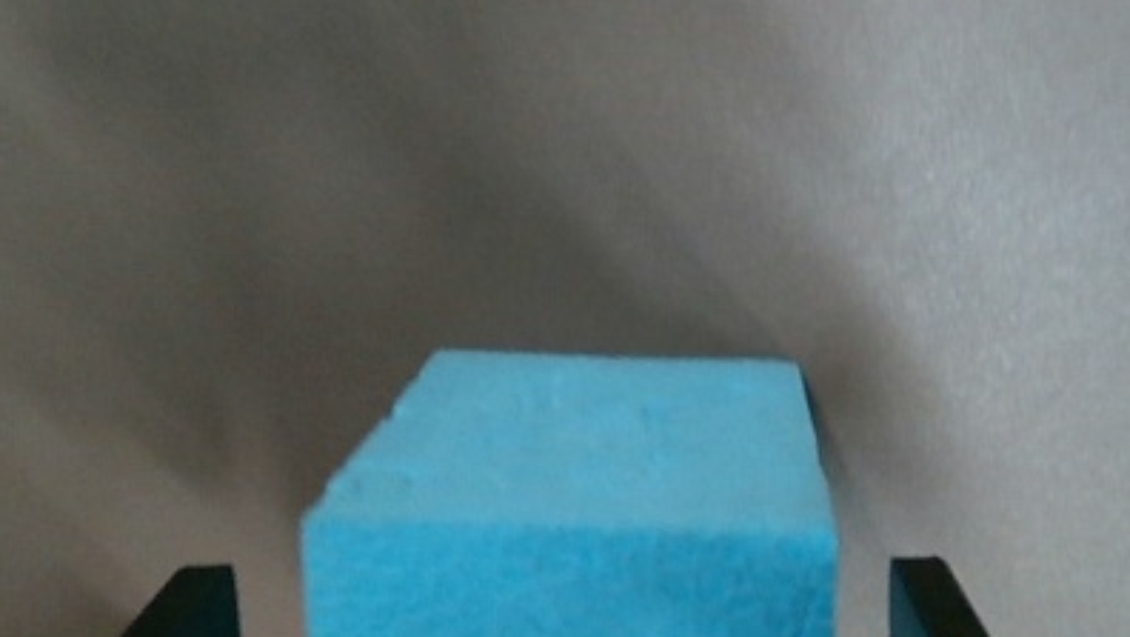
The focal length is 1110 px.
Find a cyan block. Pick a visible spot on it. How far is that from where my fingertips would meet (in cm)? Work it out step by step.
Where the fingertips would meet: at (567, 575), depth ≈ 16.4 cm
Cyan block: at (572, 555), depth ≈ 11.4 cm
Forward = object depth − fingertip depth = 11.4 − 16.4 = -5.0 cm
Right of the fingertips ≈ 0.4 cm
Down from the fingertips ≈ -2.0 cm
Straight-line distance = √(forward² + right² + down²) = √((-5.0)² + 0.4² + (-2.0)²) = 5.4 cm
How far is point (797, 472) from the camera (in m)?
0.129
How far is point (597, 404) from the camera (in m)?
0.153
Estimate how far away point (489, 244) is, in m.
0.175
